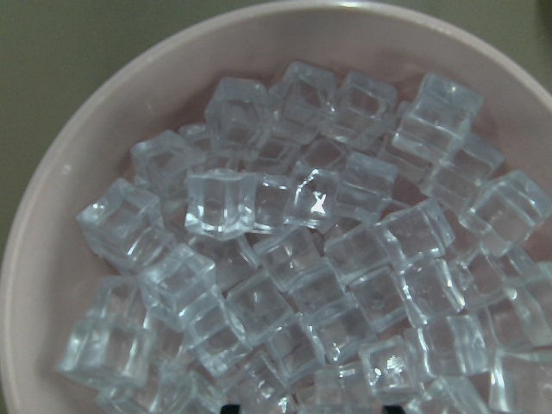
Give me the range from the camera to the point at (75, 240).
about 14.6 cm
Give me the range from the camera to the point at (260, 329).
about 17.6 cm
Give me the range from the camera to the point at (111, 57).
about 21.4 cm
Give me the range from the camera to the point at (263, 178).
about 16.7 cm
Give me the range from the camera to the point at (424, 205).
about 16.2 cm
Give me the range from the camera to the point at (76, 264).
about 14.7 cm
